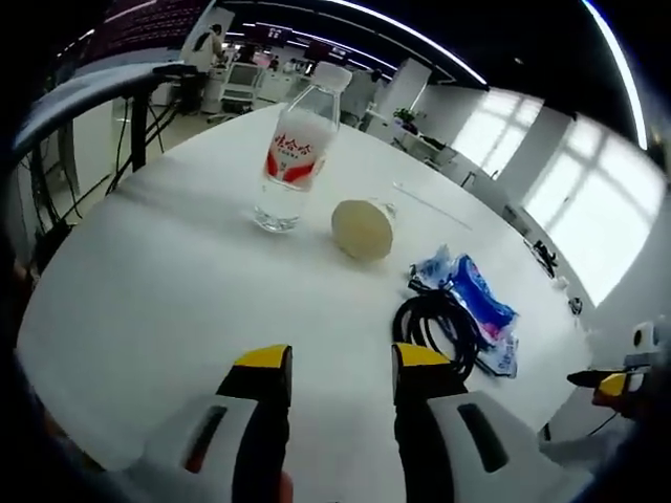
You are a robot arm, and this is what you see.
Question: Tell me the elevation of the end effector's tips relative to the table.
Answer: 50 mm.

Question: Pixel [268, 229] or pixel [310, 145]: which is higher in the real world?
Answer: Pixel [310, 145].

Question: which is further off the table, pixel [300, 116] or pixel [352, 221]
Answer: Pixel [300, 116].

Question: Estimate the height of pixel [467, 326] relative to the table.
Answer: 23 mm.

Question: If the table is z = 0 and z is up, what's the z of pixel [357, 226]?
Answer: 40 mm.

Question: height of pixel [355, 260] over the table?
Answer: 0 mm.

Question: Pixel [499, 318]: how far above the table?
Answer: 32 mm.

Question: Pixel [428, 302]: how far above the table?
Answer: 18 mm.

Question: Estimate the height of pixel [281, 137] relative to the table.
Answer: 105 mm.

